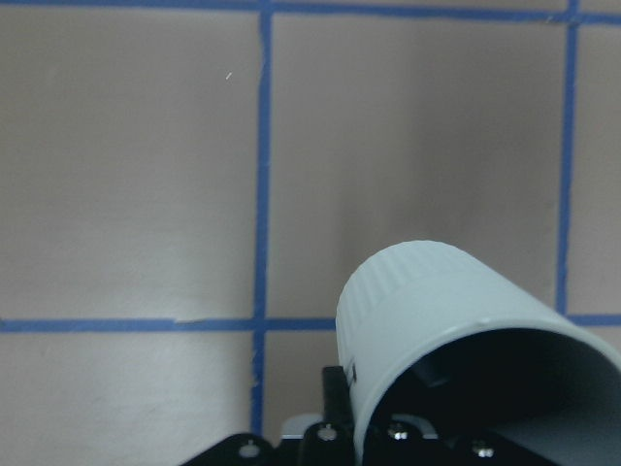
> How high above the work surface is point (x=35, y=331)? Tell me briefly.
Measured up from the work surface, point (x=35, y=331) is at 0 millimetres.
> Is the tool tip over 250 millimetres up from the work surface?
Nope
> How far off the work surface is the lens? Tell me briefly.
The lens's height over the work surface is 345 millimetres.
